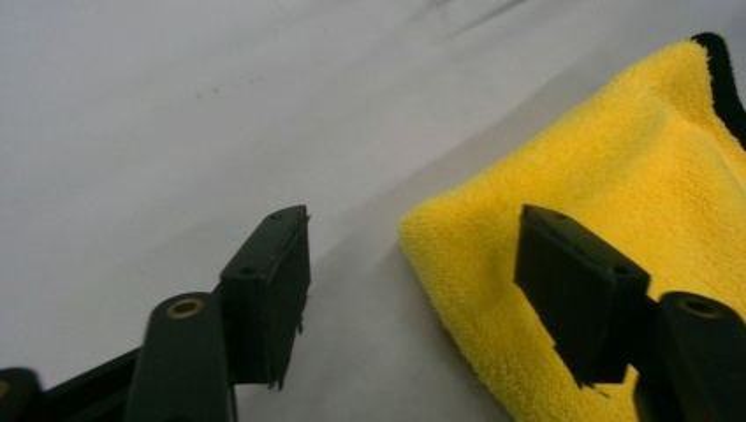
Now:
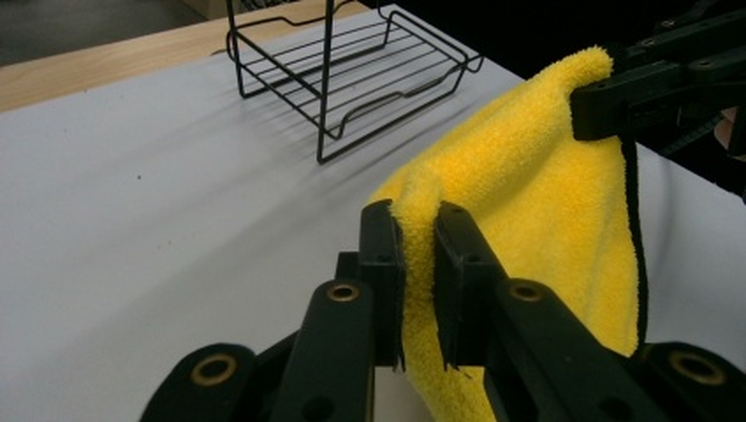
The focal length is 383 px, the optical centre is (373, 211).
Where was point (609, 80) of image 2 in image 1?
moved
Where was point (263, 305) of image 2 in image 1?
[357, 197]
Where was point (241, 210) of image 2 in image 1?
[324, 49]
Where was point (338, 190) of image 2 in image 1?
[469, 35]
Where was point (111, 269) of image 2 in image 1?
[131, 120]
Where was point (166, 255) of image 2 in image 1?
[211, 107]
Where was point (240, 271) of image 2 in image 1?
[322, 142]
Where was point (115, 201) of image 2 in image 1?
[137, 19]
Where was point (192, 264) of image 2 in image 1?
[250, 124]
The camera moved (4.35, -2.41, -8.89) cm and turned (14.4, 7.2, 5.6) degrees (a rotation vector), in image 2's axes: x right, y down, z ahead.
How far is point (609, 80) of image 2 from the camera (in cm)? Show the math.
Same point in image 1: it moved, so can't triangulate
Depth: about 15.3 cm
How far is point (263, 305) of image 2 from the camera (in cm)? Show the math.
Same point in image 1: (357, 197)
Lens distortion: small
Without the rotation = (357, 197) rotated by (-14.4, -7.2, -5.6) degrees = (311, 299)
Parallax in x = 311 - 263 = 48 px
Pixels from centre = 311 - 373 = -62 px
Depth = (focal length * move right - pixels from centre * move ahead) / parallax = (383 * 4.35 - (-62) * (-8.89)) / 48 = (1666.05 - 551.18) / 48 = 1114.87 / 48 = 23.2 cm
